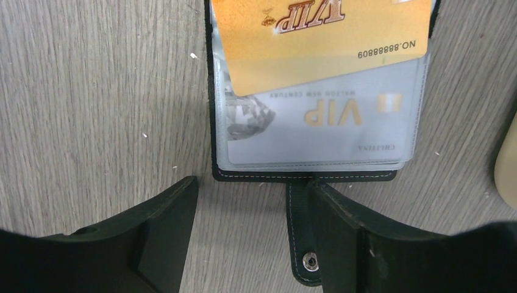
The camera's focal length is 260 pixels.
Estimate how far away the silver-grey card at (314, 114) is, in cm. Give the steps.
Actual span: about 9.3 cm
Edge pixels: (218, 121), (418, 107)
Span in pixels = sqrt((418 - 218)^2 + (121 - 107)^2) = 200 px
Distance from the camera = focal length * actual span / span in pixels = 260 * 9.3 / 200 = 12.1 cm
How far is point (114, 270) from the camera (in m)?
0.063
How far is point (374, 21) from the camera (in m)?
0.106
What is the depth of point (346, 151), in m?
0.128
